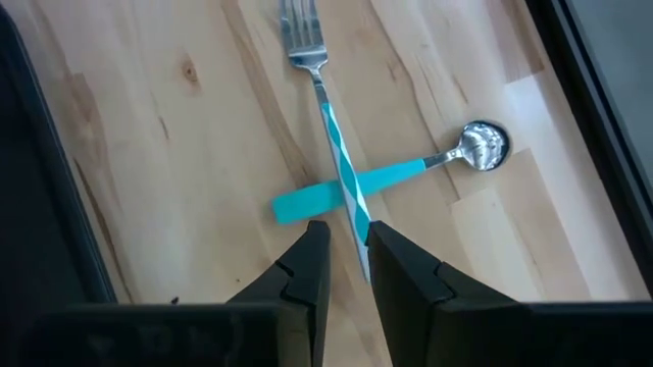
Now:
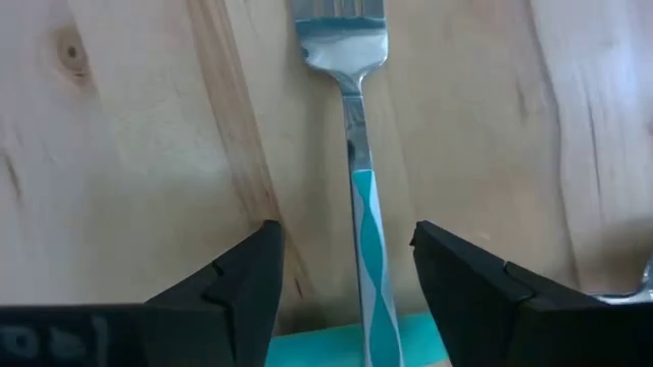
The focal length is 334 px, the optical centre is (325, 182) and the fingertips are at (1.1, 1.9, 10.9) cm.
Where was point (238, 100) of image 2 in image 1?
[265, 87]
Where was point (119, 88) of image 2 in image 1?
[211, 85]
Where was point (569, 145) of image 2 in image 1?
[419, 90]
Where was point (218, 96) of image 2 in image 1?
[256, 86]
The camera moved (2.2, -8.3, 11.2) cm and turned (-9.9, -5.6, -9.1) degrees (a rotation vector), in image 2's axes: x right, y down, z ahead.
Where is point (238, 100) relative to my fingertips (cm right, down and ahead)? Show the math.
Same point in image 1: (265, 87)
Lens distortion: small
With the camera's turn undone = (265, 87) rotated by (9.9, 5.6, 9.1) degrees = (317, 16)
Disparity in y = 16 - 100 = -84 px
Pixels from centre = 16 - 182 = -166 px
Depth = (focal length · move down - pixels from centre · move ahead) / disparity = (334 · (-8.3) - (-166) · 11.2) / (-84) = (-2772.2 - (-1859.2)) / (-84) = -913 / (-84) = 10.9 cm
Right of the camera = (x - centre x) · depth / focal length = (238 - 325) · 10.9 / 334 = -2.8 cm
Down from the camera = (y - centre y) · depth / focal length = (100 - 182) · 10.9 / 334 = -2.7 cm
From the fingertips = (right, down, depth) - fingertips = (-2.8, -2.7, 10.9) - (1.1, 1.9, 10.9) = (-3.9, -4.6, 0.0) cm
If I closed now, would that point be between the fingertips? no
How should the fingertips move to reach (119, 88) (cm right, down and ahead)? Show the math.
Same point in image 1: (211, 85)
Lens distortion: small
With the camera's turn undone = (211, 85) rotated by (9.9, 5.6, 9.1) degrees = (262, 7)
Disparity in x = 262 - 119 = 143 px
Pixels from centre = 262 - 325 = -63 px
Depth = (focal length · move right - pixels from centre · move ahead) / disparity = (334 · 2.2 - (-63) · 11.2) / 143 = (734.8 - (-705.6)) / 143 = 1440.4 / 143 = 10.1 cm
Right of the camera = (x - centre x) · depth / focal length = (119 - 325) · 10.1 / 334 = -6.2 cm
Down from the camera = (y - centre y) · depth / focal length = (88 - 182) · 10.1 / 334 = -2.8 cm
From the fingertips = (right, down, depth) - fingertips = (-6.2, -2.8, 10.1) - (1.1, 1.9, 10.9) = (-7.3, -4.7, -0.8) cm
If I closed now, would that point be between the fingertips? no
